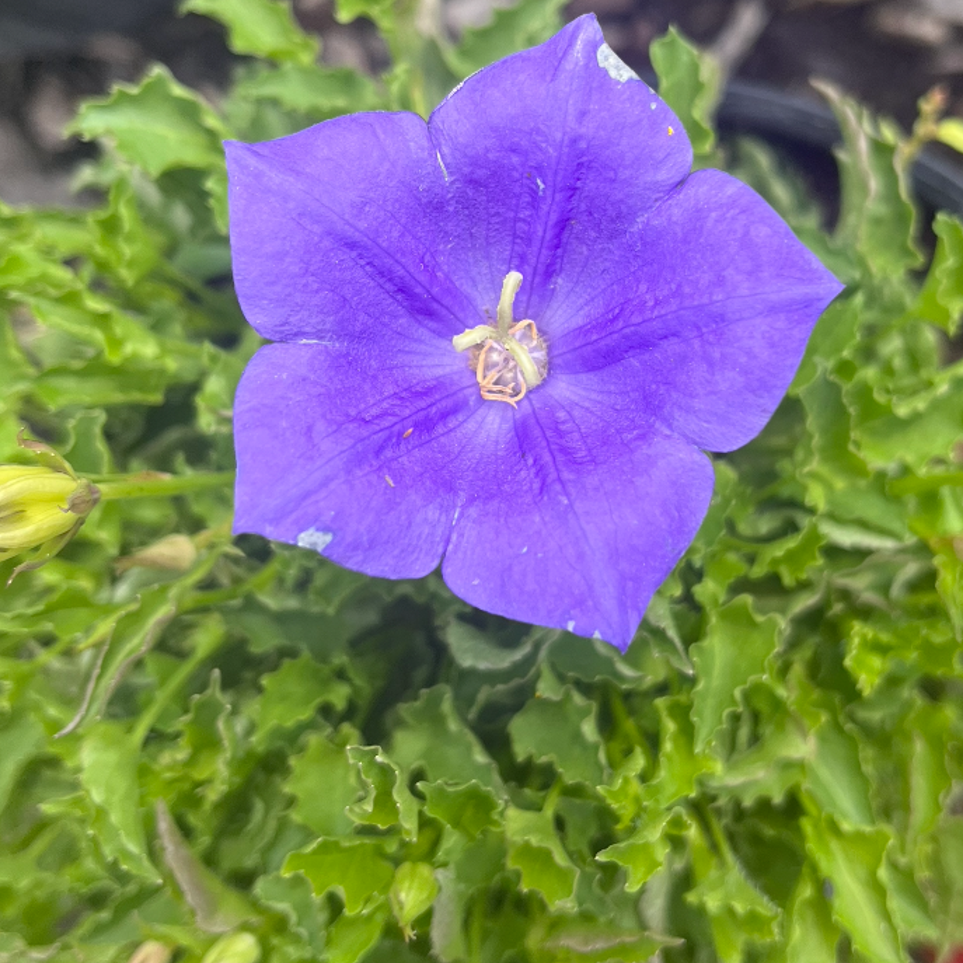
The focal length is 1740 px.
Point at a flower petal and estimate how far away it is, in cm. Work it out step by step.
Location: (550, 166)
Opposite edges: (471, 323), (611, 53)
Size in the image = √((611 - 471)² + (323 - 53)²) = 304 px
True size ≈ 2.6 cm
Depth = focal length × true size / size in the image = 1740 × 2.6 / 304 = 14.9 cm
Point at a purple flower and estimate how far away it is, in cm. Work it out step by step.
Location: (508, 335)
Opposite edges: (238, 431), (794, 240)
Size in the image = √((794 - 238)² + (431 - 240)²) = 588 px
True size ≈ 5.1 cm
Depth = focal length × true size / size in the image = 1740 × 5.1 / 588 = 15.1 cm
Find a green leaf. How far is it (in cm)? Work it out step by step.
Location: (115, 796)
Opposite edges: (98, 722), (138, 876)
Size in the image = √((138 - 98)² + (876 - 722)²) = 159 px
True size ≈ 1.5 cm
Depth = focal length × true size / size in the image = 1740 × 1.5 / 159 = 16.4 cm
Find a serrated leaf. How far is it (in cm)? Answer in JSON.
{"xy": [858, 888], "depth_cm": 16.8}
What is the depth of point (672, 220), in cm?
15.0
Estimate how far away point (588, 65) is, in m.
0.15
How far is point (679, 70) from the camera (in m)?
0.18
